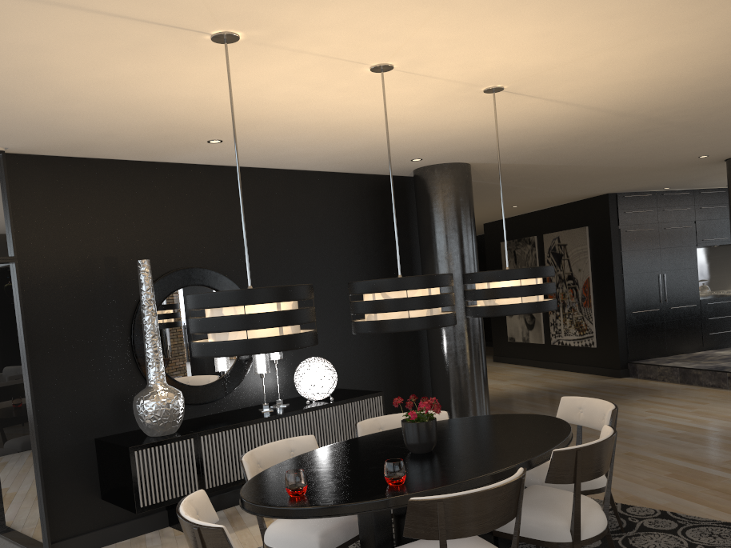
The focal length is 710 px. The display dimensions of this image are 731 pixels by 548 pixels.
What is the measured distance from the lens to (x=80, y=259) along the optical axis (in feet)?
16.2

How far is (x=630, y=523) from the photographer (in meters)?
4.34

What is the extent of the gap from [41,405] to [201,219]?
183cm

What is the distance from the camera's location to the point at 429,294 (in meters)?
3.47

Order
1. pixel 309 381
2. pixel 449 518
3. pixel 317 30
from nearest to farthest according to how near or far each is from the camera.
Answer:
1. pixel 449 518
2. pixel 317 30
3. pixel 309 381

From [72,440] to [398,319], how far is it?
9.08 ft

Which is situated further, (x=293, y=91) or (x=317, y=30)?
(x=293, y=91)

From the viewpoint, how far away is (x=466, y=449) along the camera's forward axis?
358 cm

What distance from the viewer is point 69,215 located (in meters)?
4.92

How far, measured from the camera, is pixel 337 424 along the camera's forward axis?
557 centimetres

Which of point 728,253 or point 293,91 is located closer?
point 293,91

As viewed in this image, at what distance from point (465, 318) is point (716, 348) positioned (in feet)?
21.0

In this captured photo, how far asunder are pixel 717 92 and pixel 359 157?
105 inches

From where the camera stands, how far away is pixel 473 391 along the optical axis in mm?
6593

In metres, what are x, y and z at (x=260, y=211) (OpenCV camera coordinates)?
(-0.88, -0.52, 5.97)

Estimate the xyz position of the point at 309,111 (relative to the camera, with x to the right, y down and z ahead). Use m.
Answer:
(-0.34, -0.98, 4.37)

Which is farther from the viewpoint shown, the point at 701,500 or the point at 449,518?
the point at 701,500

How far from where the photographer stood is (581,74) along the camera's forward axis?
4.09m

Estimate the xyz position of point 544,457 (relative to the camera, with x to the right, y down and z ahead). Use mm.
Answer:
(867, 887, 3362)

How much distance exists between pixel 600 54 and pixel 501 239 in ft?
31.9

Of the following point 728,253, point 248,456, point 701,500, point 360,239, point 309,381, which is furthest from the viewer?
point 728,253

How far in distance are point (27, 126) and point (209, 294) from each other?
2087mm

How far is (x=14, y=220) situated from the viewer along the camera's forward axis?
468 centimetres
